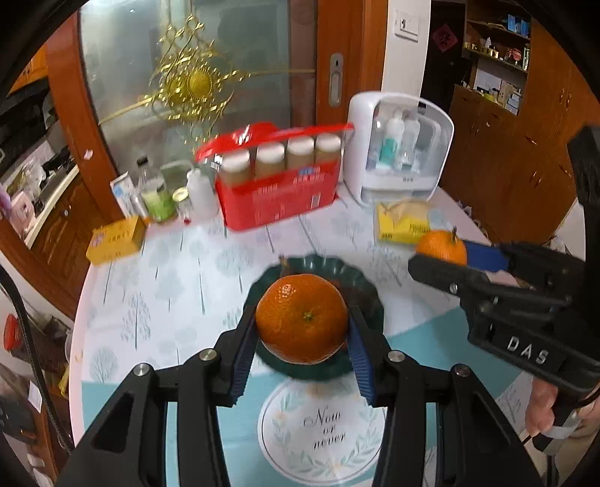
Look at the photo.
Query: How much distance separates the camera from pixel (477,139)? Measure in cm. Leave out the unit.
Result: 130.3
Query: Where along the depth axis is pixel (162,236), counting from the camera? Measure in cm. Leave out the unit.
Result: 52.1
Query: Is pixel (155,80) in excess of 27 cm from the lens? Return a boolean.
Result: True
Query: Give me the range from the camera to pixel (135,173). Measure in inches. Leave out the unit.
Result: 19.9
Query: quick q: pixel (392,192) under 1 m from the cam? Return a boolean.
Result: True
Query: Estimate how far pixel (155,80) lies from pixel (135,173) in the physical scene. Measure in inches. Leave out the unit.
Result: 10.7
